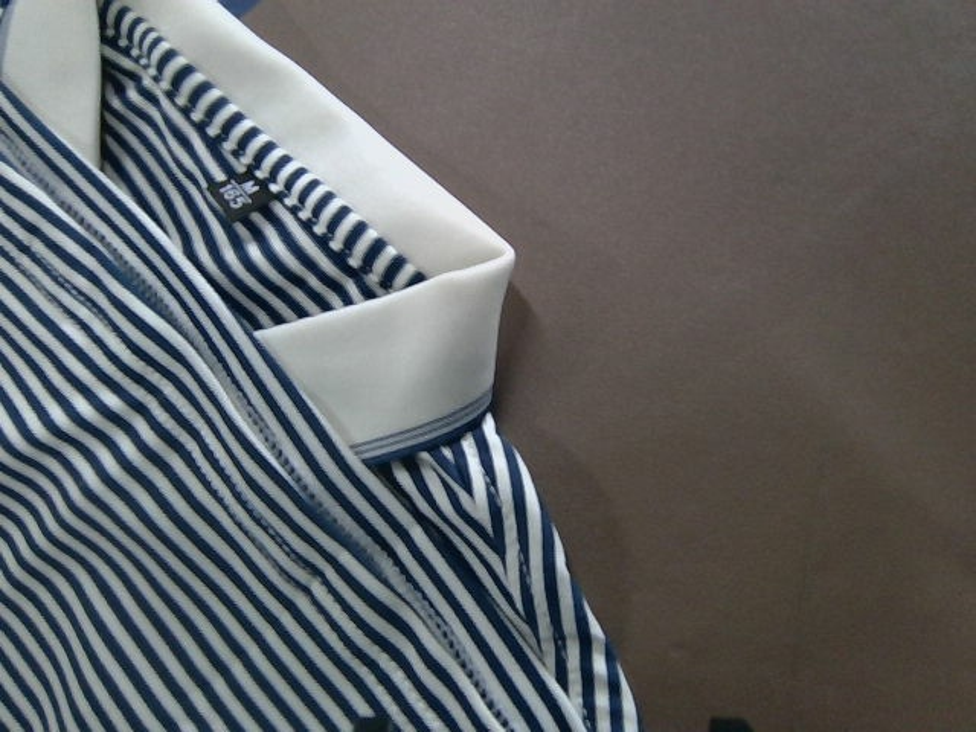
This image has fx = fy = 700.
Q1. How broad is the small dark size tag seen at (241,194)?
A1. 1.3 cm

